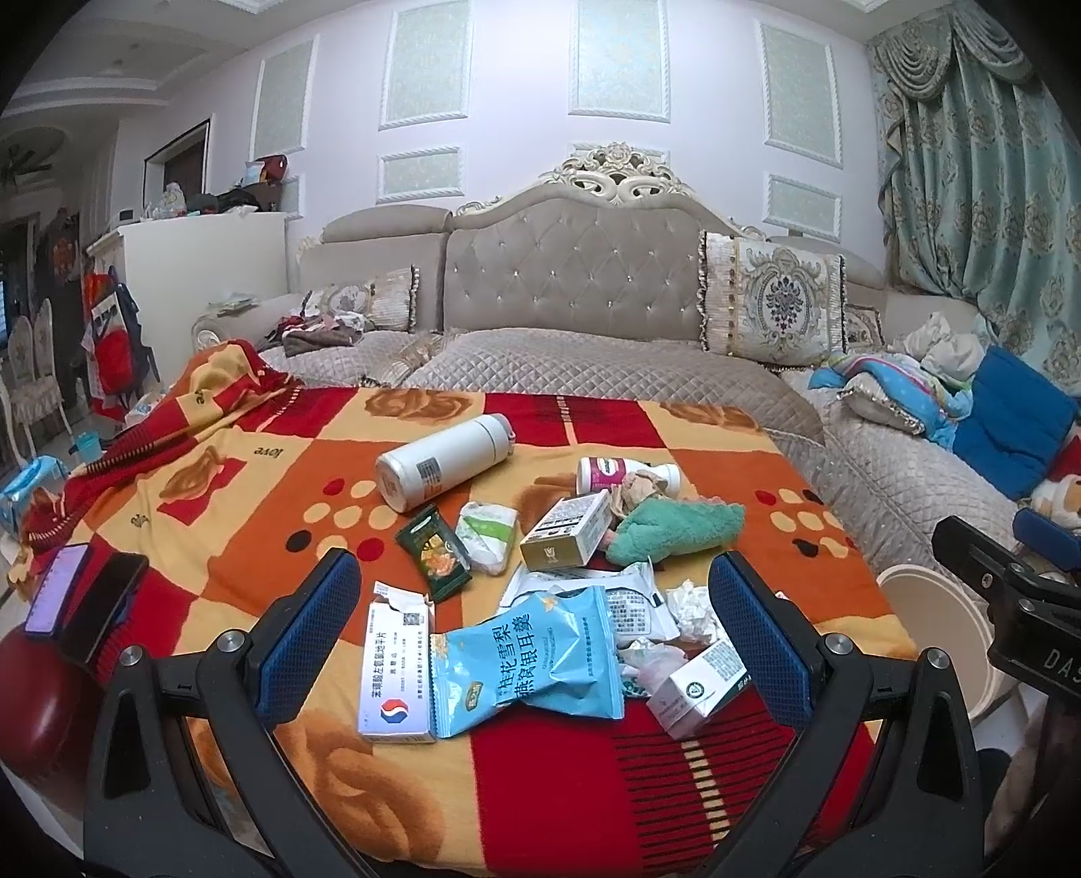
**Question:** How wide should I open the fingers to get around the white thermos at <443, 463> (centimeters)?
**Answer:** 6.1 cm

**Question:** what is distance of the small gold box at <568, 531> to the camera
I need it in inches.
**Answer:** 12.4 in

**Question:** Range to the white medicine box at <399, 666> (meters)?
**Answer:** 0.234 m

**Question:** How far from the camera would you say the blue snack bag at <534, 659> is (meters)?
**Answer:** 0.224 m

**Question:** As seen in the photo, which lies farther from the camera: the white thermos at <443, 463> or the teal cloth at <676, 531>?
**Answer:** the white thermos

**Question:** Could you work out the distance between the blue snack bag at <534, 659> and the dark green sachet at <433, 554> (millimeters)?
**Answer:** 141 mm

